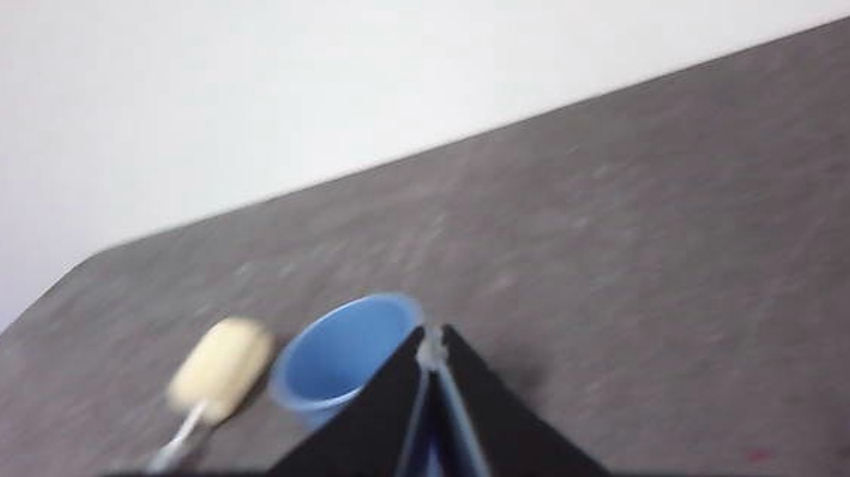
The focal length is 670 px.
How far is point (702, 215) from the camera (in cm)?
50.0
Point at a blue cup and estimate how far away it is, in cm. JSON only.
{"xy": [323, 368], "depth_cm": 38.1}
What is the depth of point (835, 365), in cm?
34.5
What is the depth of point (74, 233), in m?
1.079
